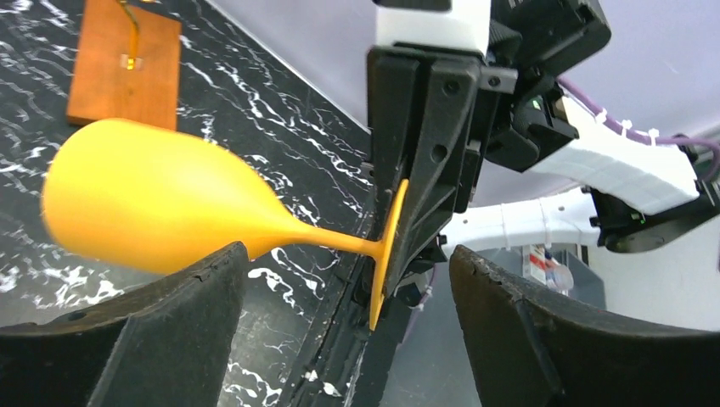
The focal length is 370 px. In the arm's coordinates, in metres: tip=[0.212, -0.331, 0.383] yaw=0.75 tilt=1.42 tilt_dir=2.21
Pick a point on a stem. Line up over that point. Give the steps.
Stem: pixel (335, 242)
Going straight down, the gripper lands at: (175, 352)
Error right in the image ≈ 0.013 m
Error up in the image ≈ 0.018 m
Image right, in the arm's axes = (cos(yaw), sin(yaw)) = (cos(0.75), sin(0.75)) = (0.732, 0.682)
Image up, in the arm's axes = (-sin(yaw), cos(yaw)) = (-0.682, 0.732)
Move = error right × image right + error up × image up = 0.013 × (0.732, 0.682) + 0.018 × (-0.682, 0.732) = (-0.003, 0.022) m
New position = tip + move = (0.212, -0.331) + (-0.003, 0.022) = (0.209, -0.309) m
Length of the move = √((-0.003)² + 0.022²) = 0.022 m
Lined up to begin with (within 0.02 m)? 0.022 ≥ 0.02, so no
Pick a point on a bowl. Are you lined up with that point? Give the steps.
Bowl: pixel (161, 208)
Going straight down, the gripper lands at: (175, 352)
Error right in the image ≈ -0.067 m
Error up in the image ≈ 0.025 m
Image right, in the arm's axes = (cos(yaw), sin(yaw)) = (cos(0.75), sin(0.75)) = (0.732, 0.682)
Image up, in the arm's axes = (-sin(yaw), cos(yaw)) = (-0.682, 0.732)
Move = error right × image right + error up × image up = -0.067 × (0.732, 0.682) + 0.025 × (-0.682, 0.732) = (-0.066, -0.027) m
New position = tip + move = (0.212, -0.331) + (-0.066, -0.027) = (0.146, -0.358) m
Length of the move = √((-0.066)² + (-0.027)²) = 0.071 m
Lined up (within 0.02 m)? 0.071 ≥ 0.02, so no
